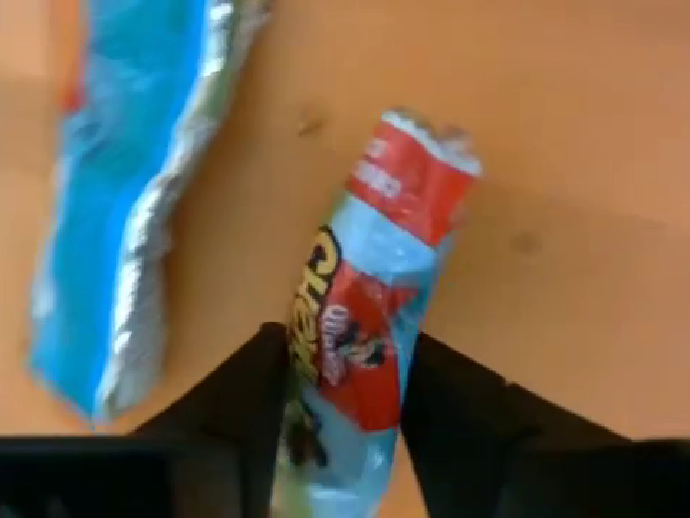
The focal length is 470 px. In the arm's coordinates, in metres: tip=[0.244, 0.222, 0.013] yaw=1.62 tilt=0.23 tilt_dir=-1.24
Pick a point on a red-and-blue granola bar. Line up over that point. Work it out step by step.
Red-and-blue granola bar: pixel (384, 274)
Going straight down, the gripper lands at: (337, 340)
Gap right in the picture ≈ 0.009 m
Gap up in the picture ≈ 0.027 m
Picture right, in the arm's axes = (cos(yaw), sin(yaw)) = (cos(1.62), sin(1.62)) = (-0.049, 0.999)
Picture up, in the arm's axes = (-sin(yaw), cos(yaw)) = (-0.999, -0.049)
Move = gap right × picture right + gap up × picture up = 0.009 × (-0.049, 0.999) + 0.027 × (-0.999, -0.049) = (-0.027, 0.008) m
Target = tip + move = (0.244, 0.222) + (-0.027, 0.008) = (0.217, 0.230) m
Distance to move = √((-0.027)² + 0.008²) = 0.028 m
Lined up already (within 0.02 m)? 0.028 ≥ 0.02, so no
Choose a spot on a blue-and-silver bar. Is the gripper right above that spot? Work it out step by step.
Blue-and-silver bar: pixel (124, 187)
Going straight down, the gripper lands at: (337, 340)
Gap right in the picture ≈ -0.046 m
Gap up in the picture ≈ 0.035 m
Picture right, in the arm's axes = (cos(yaw), sin(yaw)) = (cos(1.62), sin(1.62)) = (-0.049, 0.999)
Picture up, in the arm's axes = (-sin(yaw), cos(yaw)) = (-0.999, -0.049)
Move = gap right × picture right + gap up × picture up = -0.046 × (-0.049, 0.999) + 0.035 × (-0.999, -0.049) = (-0.033, -0.048) m
Target = tip + move = (0.244, 0.222) + (-0.033, -0.048) = (0.211, 0.174) m
Distance to move = √((-0.033)² + (-0.048)²) = 0.058 m
Lined up (within 0.02 m)? 0.058 ≥ 0.02, so no
